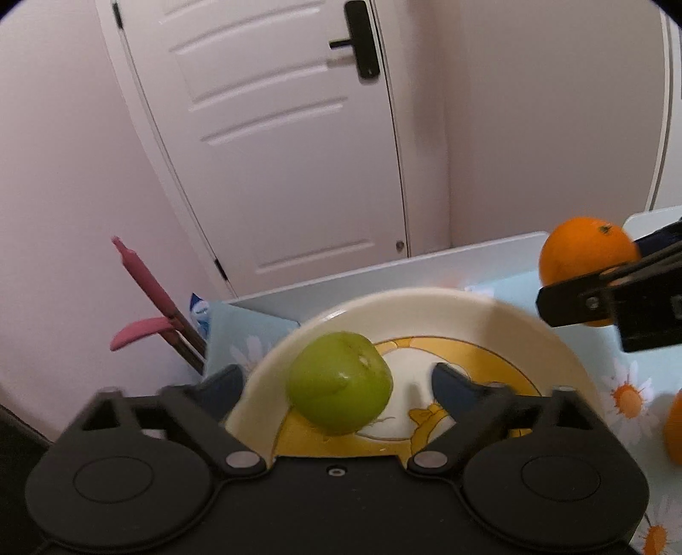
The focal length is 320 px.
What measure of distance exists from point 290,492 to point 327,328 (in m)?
0.148

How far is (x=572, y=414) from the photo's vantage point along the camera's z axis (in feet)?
0.240

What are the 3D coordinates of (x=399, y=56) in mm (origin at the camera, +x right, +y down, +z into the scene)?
(194, -739, 772)

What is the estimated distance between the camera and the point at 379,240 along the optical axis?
1248 millimetres

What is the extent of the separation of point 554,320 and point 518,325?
0.195 ft

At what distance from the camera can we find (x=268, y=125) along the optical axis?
895 millimetres

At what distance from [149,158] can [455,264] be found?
3.520ft

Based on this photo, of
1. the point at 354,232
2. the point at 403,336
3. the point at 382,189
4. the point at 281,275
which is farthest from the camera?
the point at 281,275

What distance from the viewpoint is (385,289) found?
223mm

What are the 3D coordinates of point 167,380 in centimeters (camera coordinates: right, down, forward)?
(-49.0, 24.7, 80.7)

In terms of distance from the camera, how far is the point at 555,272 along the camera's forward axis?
117 millimetres

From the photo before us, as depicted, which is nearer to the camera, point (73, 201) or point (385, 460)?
point (385, 460)

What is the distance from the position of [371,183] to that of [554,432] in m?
1.103

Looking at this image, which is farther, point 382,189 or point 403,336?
point 382,189

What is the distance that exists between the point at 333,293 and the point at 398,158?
37.43 inches

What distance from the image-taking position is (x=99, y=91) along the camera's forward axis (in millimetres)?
580

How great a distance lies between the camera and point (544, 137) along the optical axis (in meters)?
0.489

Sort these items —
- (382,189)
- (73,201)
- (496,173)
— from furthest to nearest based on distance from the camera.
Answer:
(382,189) > (496,173) > (73,201)

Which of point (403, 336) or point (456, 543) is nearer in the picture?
point (456, 543)

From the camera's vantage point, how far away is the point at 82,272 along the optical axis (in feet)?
1.775

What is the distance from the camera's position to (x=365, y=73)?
2.621ft

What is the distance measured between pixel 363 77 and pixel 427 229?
65.4cm

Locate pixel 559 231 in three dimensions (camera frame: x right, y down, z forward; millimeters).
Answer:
(104, -30, 119)
